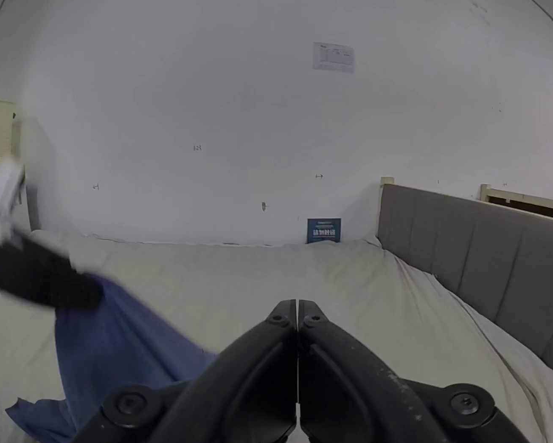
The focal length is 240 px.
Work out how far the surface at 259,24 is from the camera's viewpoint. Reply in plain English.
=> Measured from the camera, the surface at 259,24 is 0.969 m away.
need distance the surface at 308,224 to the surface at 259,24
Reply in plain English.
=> The vector from the surface at 308,224 to the surface at 259,24 has a length of 1.089 m.
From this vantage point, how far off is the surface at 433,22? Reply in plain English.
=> The camera depth at the surface at 433,22 is 0.949 m.
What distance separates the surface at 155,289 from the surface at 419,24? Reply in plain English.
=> The surface at 155,289 and the surface at 419,24 sit about 1.899 m from each other.
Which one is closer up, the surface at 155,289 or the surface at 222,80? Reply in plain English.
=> Of the surface at 155,289 and the surface at 222,80, the one in front from the camera's view is the surface at 155,289.
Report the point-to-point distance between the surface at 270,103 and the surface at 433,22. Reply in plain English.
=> The surface at 433,22 lies at a distance from the surface at 270,103 of about 1.245 m.
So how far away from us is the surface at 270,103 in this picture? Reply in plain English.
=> The estimated depth of the surface at 270,103 from the camera is 1.078 m.
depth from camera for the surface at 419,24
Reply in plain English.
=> From the viewpoint of this photo, the surface at 419,24 is 0.959 m away.
